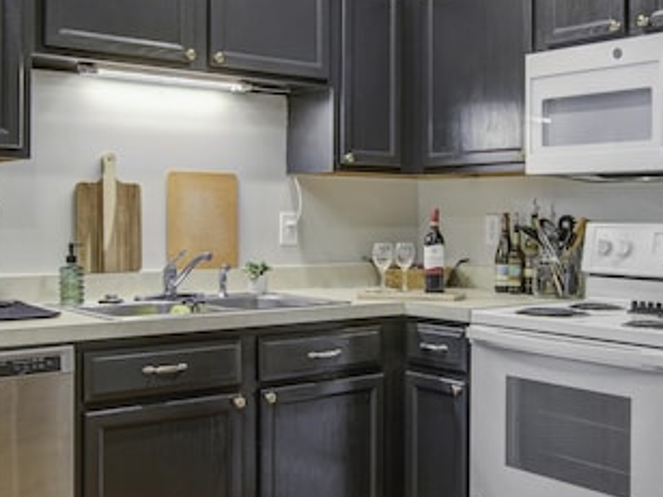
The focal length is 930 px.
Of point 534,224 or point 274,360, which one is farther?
point 534,224

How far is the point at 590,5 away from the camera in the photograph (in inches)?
115

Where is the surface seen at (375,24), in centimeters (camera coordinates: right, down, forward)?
(17, -85, 350)

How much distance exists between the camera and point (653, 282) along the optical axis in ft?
9.86

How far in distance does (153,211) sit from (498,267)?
128 centimetres

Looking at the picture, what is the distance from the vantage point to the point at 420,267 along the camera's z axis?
3.88 m

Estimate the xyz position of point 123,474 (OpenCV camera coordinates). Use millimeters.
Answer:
(-568, 624, 2659)

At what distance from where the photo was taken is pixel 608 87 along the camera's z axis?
2.81 m

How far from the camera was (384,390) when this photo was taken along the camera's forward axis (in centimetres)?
318

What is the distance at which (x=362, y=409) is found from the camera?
3133mm

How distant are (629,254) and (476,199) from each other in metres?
0.87

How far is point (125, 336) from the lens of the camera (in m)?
2.64

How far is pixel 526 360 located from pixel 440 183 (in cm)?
141

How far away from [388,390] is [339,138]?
0.94 metres

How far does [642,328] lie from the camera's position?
8.16 ft

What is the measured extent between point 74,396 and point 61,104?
1087 millimetres

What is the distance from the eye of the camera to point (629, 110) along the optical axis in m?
2.77

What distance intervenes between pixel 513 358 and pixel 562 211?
87cm

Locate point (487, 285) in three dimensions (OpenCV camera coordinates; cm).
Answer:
(63, 15, 372)

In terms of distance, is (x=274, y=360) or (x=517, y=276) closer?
(x=274, y=360)
